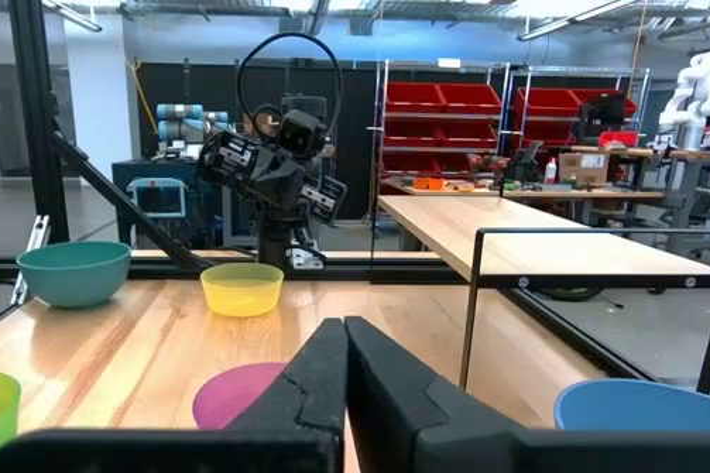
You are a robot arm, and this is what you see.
The pink bowl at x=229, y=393 lies to the gripper's left.
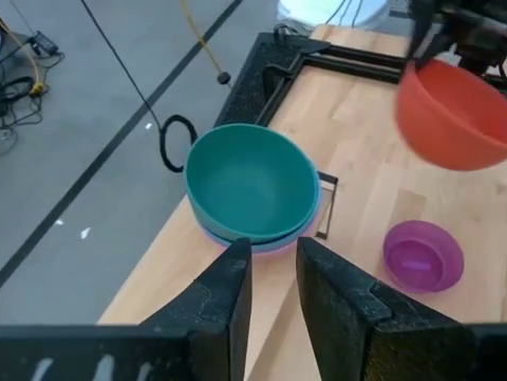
The green bowl at x=249, y=170 lies to the gripper's left.
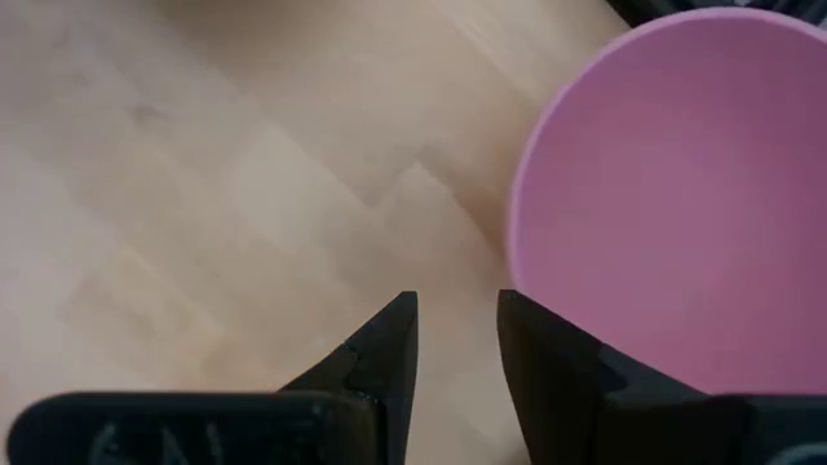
The pink bowl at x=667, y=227 lies to the gripper's right.
